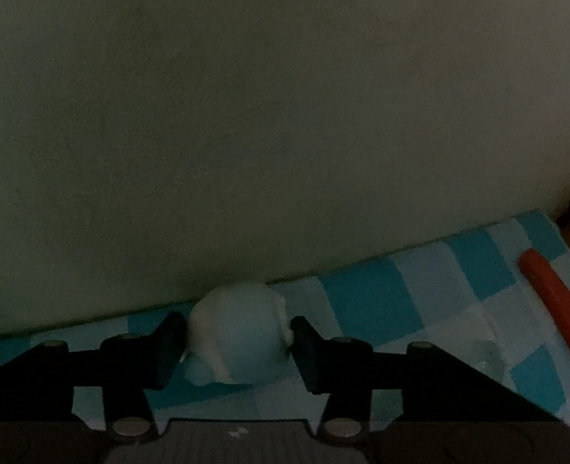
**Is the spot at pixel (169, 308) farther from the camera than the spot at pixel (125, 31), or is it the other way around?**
the spot at pixel (169, 308)

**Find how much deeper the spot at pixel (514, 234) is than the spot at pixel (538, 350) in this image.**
approximately 0.065 metres

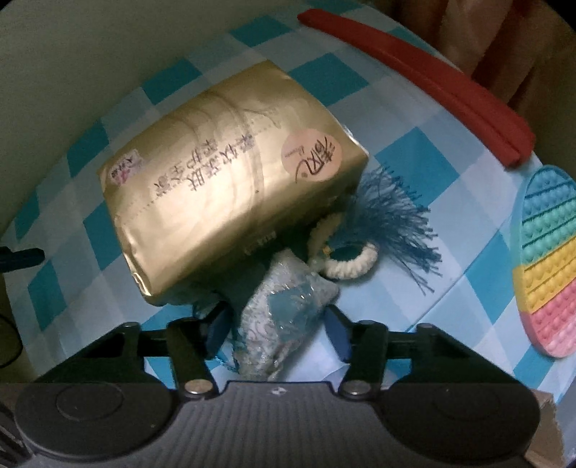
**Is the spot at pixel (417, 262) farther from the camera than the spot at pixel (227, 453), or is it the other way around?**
the spot at pixel (417, 262)

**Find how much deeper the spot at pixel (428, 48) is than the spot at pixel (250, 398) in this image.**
approximately 0.141 metres

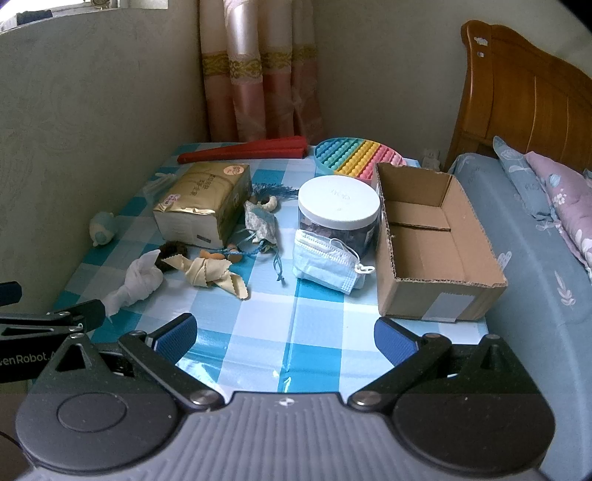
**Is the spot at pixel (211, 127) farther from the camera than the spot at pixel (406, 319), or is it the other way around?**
the spot at pixel (211, 127)

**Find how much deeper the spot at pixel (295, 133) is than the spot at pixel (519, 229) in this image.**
approximately 0.244 metres

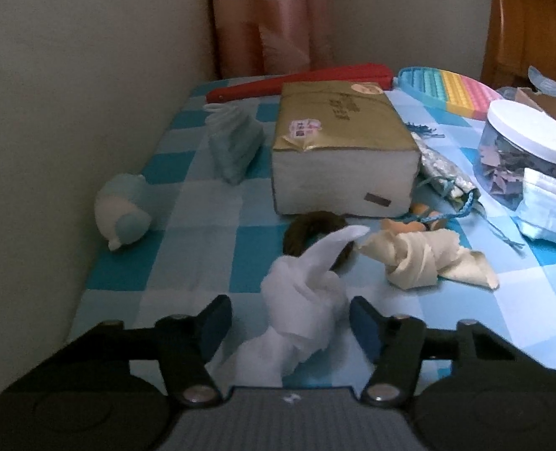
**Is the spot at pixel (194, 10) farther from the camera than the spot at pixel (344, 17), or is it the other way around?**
the spot at pixel (344, 17)

